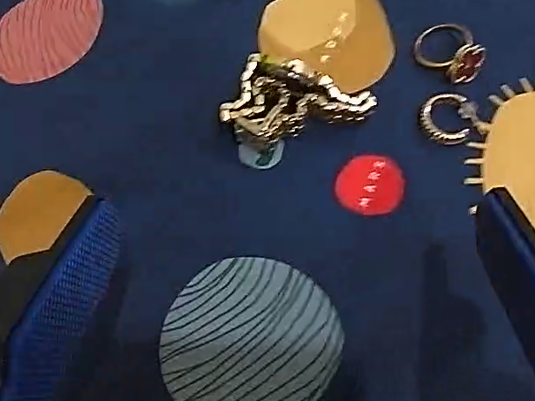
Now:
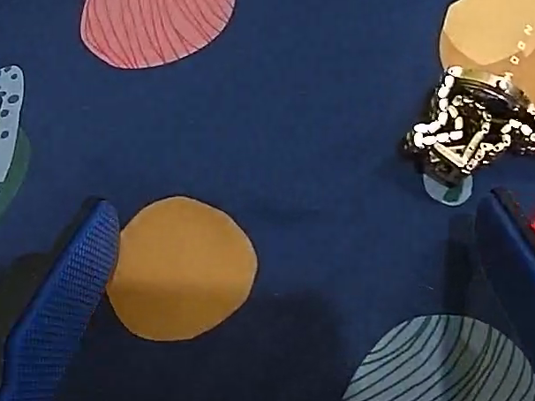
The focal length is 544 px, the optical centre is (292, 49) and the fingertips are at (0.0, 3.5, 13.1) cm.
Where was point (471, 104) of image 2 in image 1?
[272, 83]
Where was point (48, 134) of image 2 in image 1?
out of view
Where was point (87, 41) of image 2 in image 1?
out of view
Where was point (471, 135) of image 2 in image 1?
[271, 108]
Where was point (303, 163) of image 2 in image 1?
[140, 142]
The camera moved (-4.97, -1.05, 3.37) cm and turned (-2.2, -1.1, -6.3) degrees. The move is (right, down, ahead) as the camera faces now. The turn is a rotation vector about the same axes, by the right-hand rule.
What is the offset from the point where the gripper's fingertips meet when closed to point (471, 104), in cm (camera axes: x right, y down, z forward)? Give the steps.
Match in image 1: (272, 83)
Lens distortion: small
Corrected for the turn = (272, 83) rotated by (2.2, 1.1, 6.3) degrees = (280, 60)
Parallax in x = 280 - 471 = -191 px
Pixels from centre = 280 - 292 = -12 px
Depth = (focal length * move right - pixels from centre * move ahead) / parallax = (544 * (-4.97) - (-12) * 3.37) / (-191) = (-2703.68 - (-40.44)) / (-191) = -2663.24 / (-191) = 13.9 cm
Right of the camera: about 4.8 cm
Down from the camera: about 1.5 cm
Offset = (right, down, depth) - fingertips = (4.8, 1.5, 13.9) - (0.0, 3.5, 13.1) = (4.8, -2.0, 0.8) cm
Between the fingers? maybe
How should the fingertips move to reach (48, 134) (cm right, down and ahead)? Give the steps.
Match in image 1: out of view, so can't triangulate
Depth: about 13.5 cm
Right of the camera: about -6.6 cm
Down from the camera: about 2.3 cm
Offset = (right, down, depth) - fingertips = (-6.6, 2.3, 13.5) - (0.0, 3.5, 13.1) = (-6.6, -1.2, 0.4) cm
Between the fingers? no
